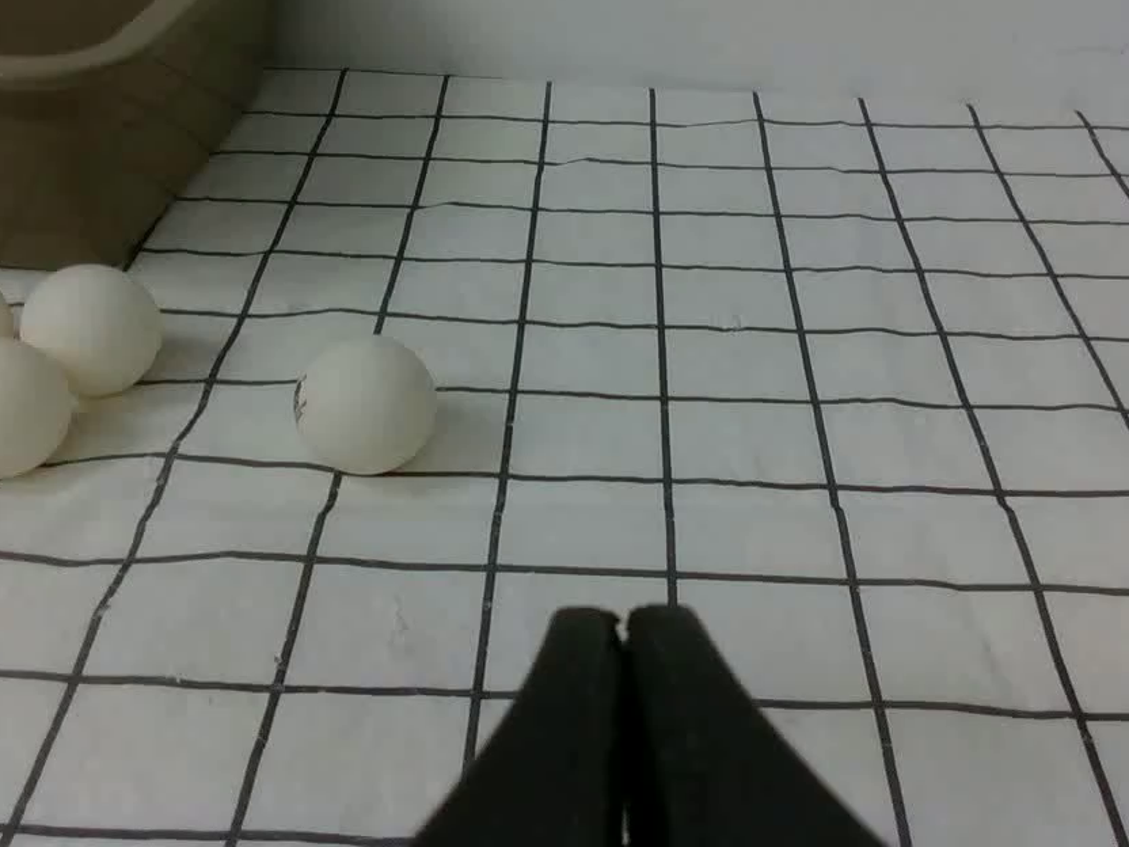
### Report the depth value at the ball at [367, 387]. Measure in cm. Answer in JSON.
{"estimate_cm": 34.0}

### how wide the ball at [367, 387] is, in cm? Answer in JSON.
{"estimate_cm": 4.0}

